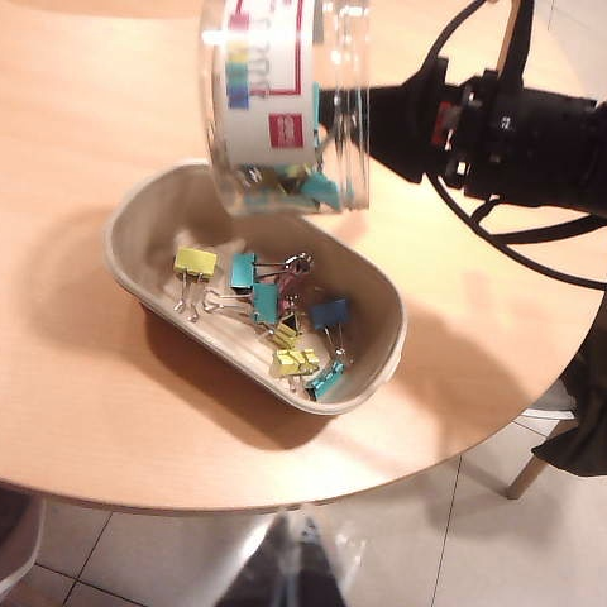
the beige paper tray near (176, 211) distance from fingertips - 0.317 m
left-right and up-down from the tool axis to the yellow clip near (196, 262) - Left: 0.092 m; down: 0.079 m
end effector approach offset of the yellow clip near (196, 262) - 0.279 m
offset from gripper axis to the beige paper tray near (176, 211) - Left: 0.105 m; down: 0.050 m
